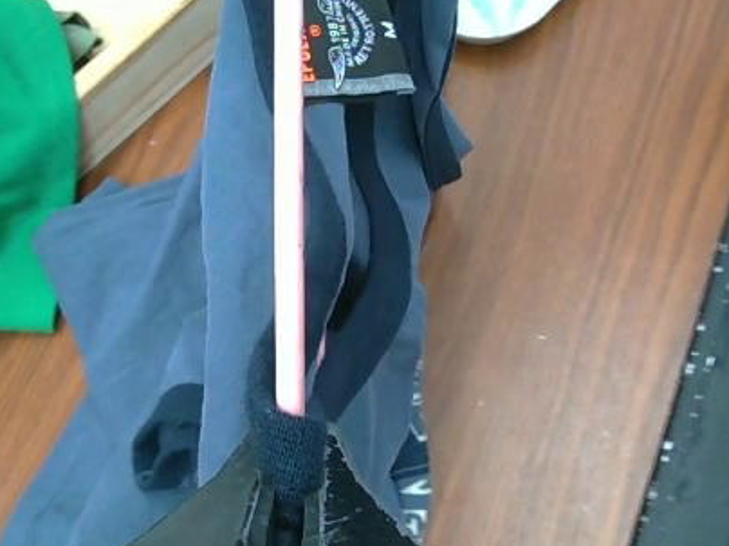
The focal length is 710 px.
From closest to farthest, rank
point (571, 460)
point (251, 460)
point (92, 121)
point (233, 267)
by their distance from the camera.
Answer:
point (251, 460), point (233, 267), point (571, 460), point (92, 121)

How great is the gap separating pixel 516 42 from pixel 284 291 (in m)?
0.384

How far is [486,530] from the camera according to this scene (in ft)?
1.115

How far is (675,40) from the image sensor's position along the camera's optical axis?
433 mm

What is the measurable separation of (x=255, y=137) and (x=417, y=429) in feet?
0.704

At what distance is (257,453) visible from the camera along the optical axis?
0.113 m

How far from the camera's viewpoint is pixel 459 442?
1.172ft

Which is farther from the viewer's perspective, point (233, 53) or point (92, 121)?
point (92, 121)

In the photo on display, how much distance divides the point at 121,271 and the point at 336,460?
0.311m

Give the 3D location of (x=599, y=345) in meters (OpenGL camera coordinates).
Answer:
(0.122, -0.038, -0.369)

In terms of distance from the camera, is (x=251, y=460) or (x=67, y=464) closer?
(x=251, y=460)

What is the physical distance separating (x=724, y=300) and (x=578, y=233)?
0.081 m

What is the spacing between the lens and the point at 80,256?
0.396 m

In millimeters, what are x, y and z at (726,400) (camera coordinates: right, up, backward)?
(179, -64, -349)

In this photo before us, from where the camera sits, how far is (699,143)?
40.6 centimetres

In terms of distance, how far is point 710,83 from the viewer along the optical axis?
42.0 cm

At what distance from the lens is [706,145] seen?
405mm

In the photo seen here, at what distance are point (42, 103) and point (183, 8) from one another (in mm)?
99

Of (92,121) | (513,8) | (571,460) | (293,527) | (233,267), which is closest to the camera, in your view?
(293,527)

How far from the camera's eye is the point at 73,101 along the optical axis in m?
0.399

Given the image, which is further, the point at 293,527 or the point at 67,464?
the point at 67,464

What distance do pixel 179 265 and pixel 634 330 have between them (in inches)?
9.68

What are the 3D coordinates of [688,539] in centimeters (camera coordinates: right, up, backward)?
(15.2, -12.6, -32.7)
